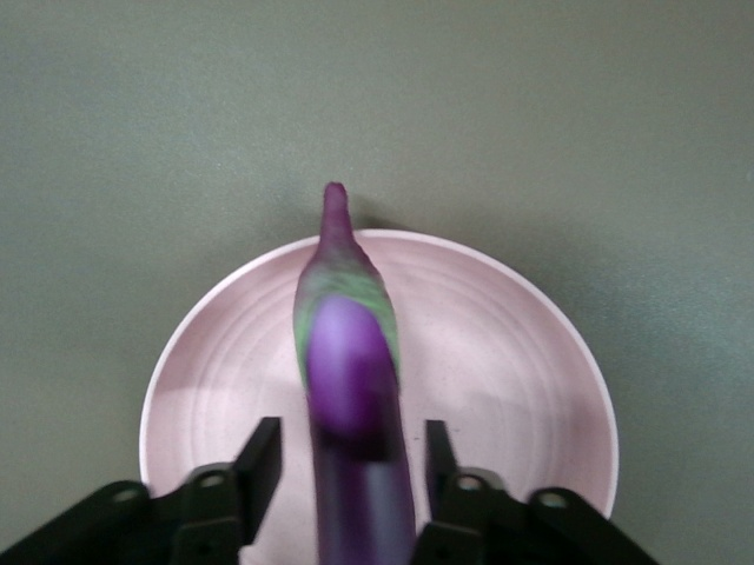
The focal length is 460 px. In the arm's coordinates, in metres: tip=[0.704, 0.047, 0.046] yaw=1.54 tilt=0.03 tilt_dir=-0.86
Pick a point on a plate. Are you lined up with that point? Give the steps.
Plate: at (495, 354)
Spot straight below the gripper: (352, 460)
Gap right in the image ≈ 0.060 m
Gap up in the image ≈ 0.028 m
Image right, in the arm's axes = (cos(yaw), sin(yaw)) = (cos(1.54), sin(1.54)) = (0.031, 1.000)
Image up, in the arm's axes = (-sin(yaw), cos(yaw)) = (-1.000, 0.031)
Move = gap right * image right + gap up * image up = 0.060 * (0.031, 1.000) + 0.028 * (-1.000, 0.031) = (-0.026, 0.061) m
New position = tip + move = (0.704, 0.047) + (-0.026, 0.061) = (0.678, 0.108) m
Distance to move = sqrt((-0.026)^2 + 0.061^2) = 0.066 m
Lined up (within 0.02 m)? 0.066 >= 0.02, so no
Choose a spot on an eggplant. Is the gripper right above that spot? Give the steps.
Eggplant: at (344, 341)
Spot straight below the gripper: (352, 460)
Gap right in the image ≈ 0.000 m
Gap up in the image ≈ 0.049 m
Image right, in the arm's axes = (cos(yaw), sin(yaw)) = (cos(1.54), sin(1.54)) = (0.031, 1.000)
Image up, in the arm's axes = (-sin(yaw), cos(yaw)) = (-1.000, 0.031)
Move = gap right * image right + gap up * image up = 0.000 * (0.031, 1.000) + 0.049 * (-1.000, 0.031) = (-0.049, 0.002) m
New position = tip + move = (0.704, 0.047) + (-0.049, 0.002) = (0.655, 0.049) m
Distance to move = sqrt((-0.049)^2 + 0.002^2) = 0.049 m
Lined up (within 0.02 m)? 0.049 >= 0.02, so no
